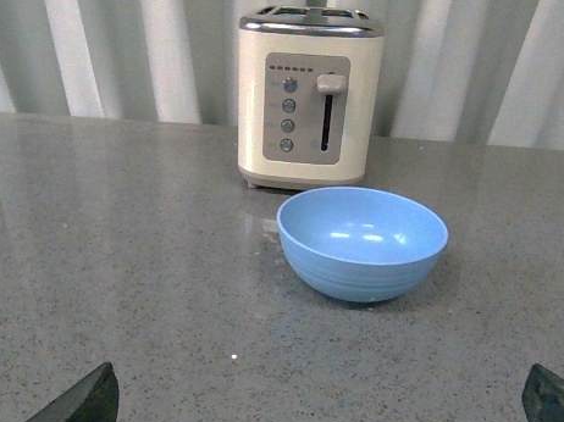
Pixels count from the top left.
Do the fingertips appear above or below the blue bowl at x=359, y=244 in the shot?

below

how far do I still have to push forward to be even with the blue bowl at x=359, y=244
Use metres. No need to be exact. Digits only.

0.33

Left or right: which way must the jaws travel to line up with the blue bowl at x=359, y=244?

right

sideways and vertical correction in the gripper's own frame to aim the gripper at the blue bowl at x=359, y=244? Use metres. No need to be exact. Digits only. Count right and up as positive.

(0.07, -0.13)

